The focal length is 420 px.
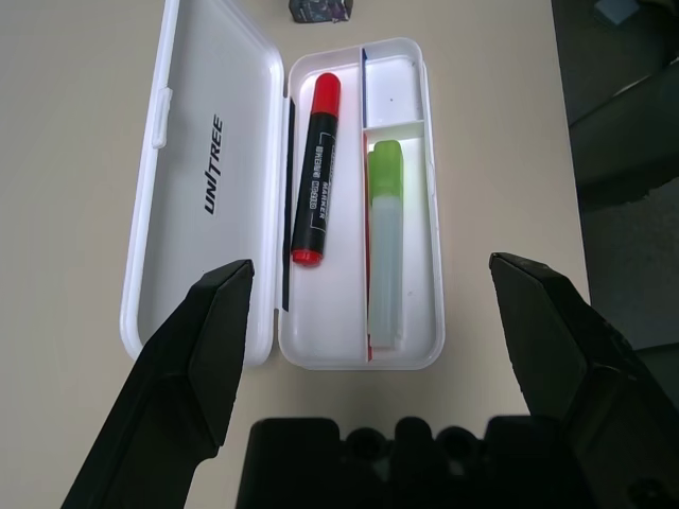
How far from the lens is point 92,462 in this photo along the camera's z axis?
6.3 cm

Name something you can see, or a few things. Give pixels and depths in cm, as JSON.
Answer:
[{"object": "lime-green highlighter", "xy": [384, 234], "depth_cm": 21.6}]

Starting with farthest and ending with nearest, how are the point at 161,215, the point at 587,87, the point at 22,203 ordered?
1. the point at 587,87
2. the point at 22,203
3. the point at 161,215

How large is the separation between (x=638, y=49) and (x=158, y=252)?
1.27m

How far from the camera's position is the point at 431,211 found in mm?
226

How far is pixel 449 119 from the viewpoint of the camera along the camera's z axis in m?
0.25

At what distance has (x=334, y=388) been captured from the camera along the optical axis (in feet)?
0.71

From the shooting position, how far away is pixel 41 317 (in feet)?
0.89

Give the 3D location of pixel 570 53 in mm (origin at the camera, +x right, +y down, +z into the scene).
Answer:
(582, -514, 1052)

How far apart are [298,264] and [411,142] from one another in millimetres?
96

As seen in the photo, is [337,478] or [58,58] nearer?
[337,478]

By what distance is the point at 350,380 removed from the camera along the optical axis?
215 millimetres

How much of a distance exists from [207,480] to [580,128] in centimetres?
45.4

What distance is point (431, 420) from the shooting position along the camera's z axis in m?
0.20

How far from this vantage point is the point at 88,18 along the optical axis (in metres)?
0.35

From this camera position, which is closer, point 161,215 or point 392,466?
point 392,466

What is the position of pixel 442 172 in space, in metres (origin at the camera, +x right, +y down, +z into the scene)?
(0.058, -0.048, 0.237)

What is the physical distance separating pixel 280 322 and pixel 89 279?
14.1 centimetres
